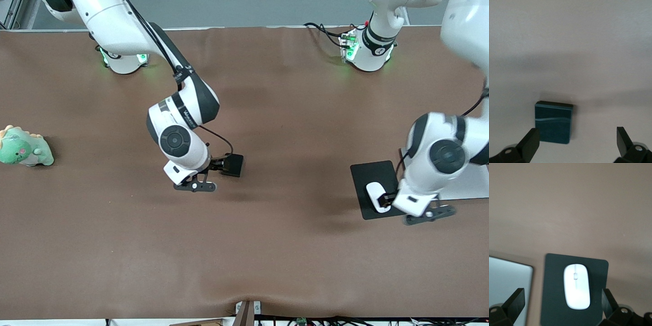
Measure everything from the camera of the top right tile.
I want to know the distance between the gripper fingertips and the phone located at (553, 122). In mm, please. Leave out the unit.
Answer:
103
